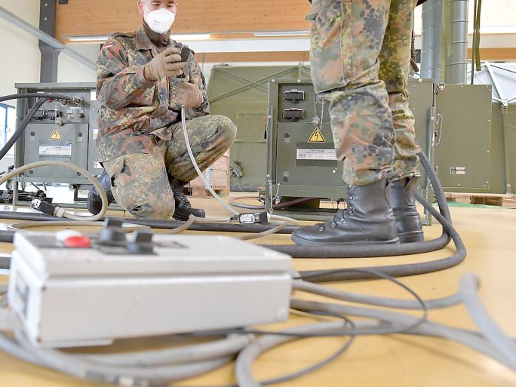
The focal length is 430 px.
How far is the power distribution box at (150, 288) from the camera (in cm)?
41.8
